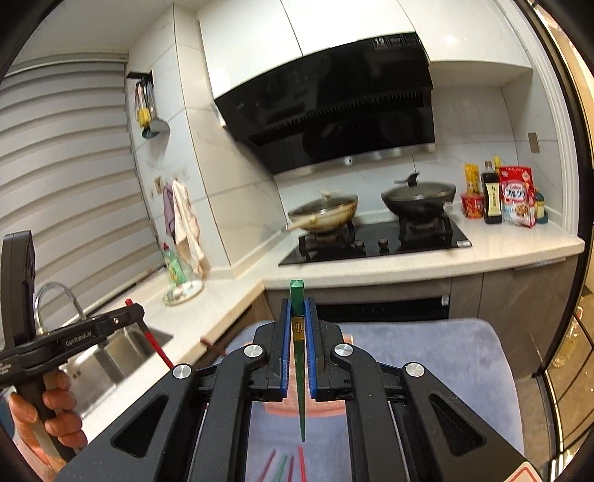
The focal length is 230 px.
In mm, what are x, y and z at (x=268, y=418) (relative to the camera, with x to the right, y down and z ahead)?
(-58, 327, 354)

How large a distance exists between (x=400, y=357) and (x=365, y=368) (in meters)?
0.446

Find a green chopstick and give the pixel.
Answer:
(302, 389)

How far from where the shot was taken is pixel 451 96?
2.573 ft

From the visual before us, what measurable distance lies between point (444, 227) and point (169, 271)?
1271mm

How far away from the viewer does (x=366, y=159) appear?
1057 mm

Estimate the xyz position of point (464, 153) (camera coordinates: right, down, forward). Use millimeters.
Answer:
(857, -495, 879)

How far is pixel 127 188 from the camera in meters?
0.910

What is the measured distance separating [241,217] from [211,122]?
1.530 ft

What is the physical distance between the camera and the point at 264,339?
0.090m

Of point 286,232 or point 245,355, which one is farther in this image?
point 286,232

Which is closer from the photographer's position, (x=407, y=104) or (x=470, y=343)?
(x=470, y=343)

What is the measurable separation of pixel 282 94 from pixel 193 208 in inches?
23.70

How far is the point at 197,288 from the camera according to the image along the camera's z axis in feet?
2.980

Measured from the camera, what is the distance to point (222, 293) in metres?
0.832

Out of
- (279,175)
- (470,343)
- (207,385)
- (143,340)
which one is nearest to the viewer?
(207,385)

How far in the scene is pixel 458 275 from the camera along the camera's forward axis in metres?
0.596

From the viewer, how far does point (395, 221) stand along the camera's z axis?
107.6cm
